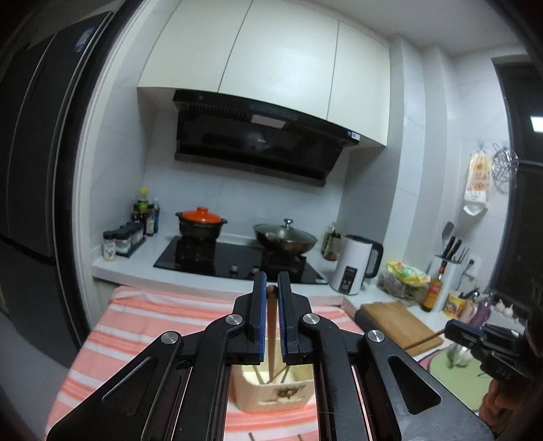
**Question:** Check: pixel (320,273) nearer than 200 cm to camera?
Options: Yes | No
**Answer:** Yes

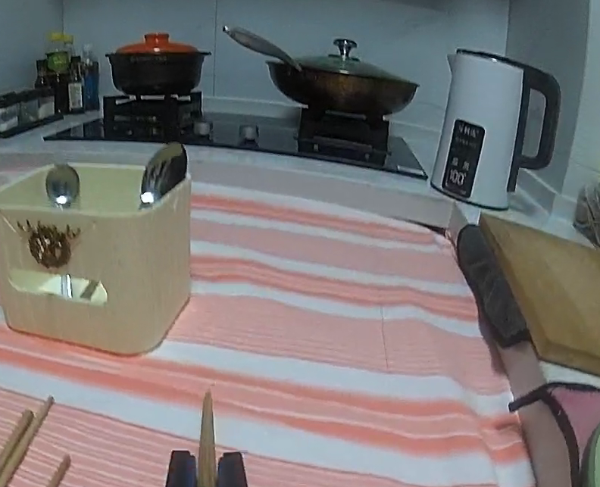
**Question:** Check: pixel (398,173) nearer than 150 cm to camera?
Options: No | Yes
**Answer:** Yes

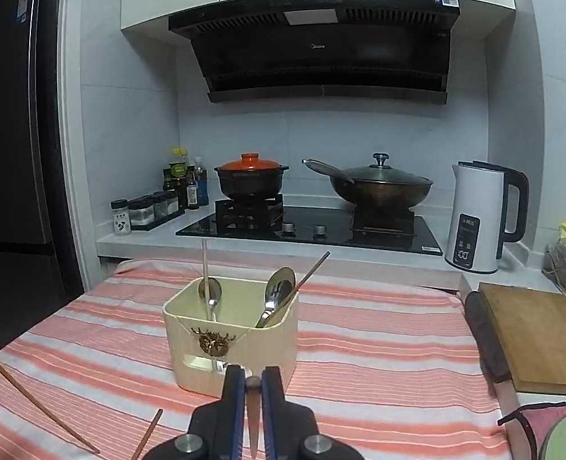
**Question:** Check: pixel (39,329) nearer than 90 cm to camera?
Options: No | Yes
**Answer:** Yes

